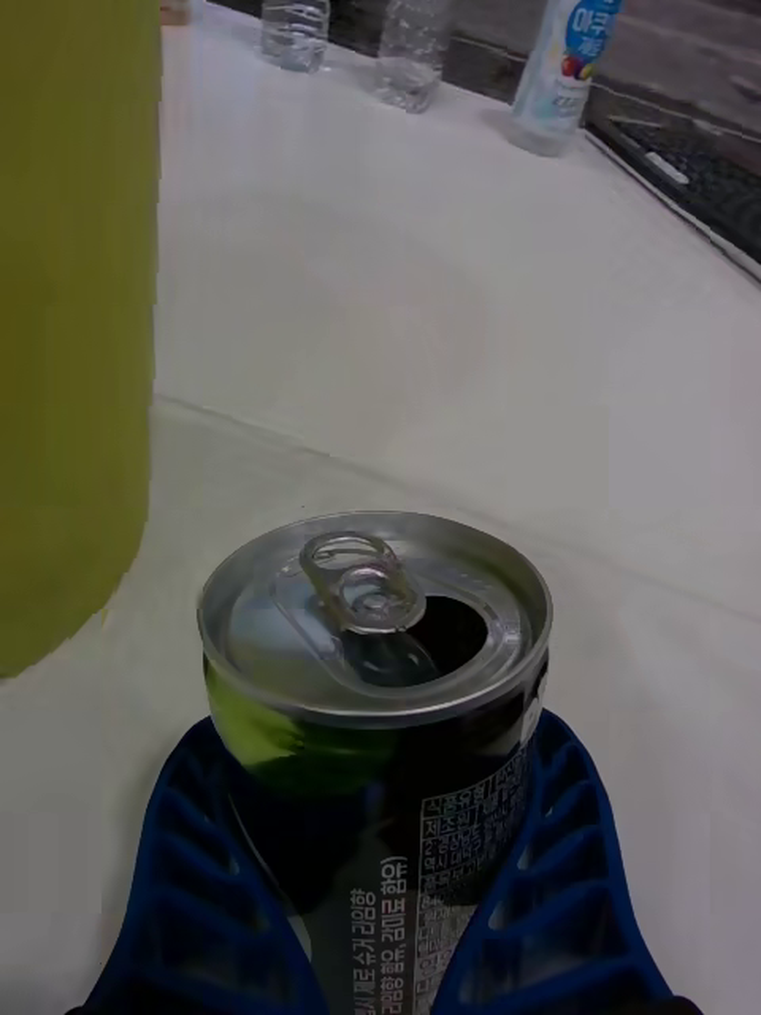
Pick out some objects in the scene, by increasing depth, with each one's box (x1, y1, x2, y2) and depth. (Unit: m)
yellow-green container: [0, 0, 160, 676], 0.094 m
bottle with blue label: [511, 0, 623, 155], 0.535 m
clear plastic bottle: [376, 0, 457, 113], 0.551 m
black keyboard: [587, 117, 761, 265], 0.556 m
clear plastic bottle: [262, 0, 330, 73], 0.573 m

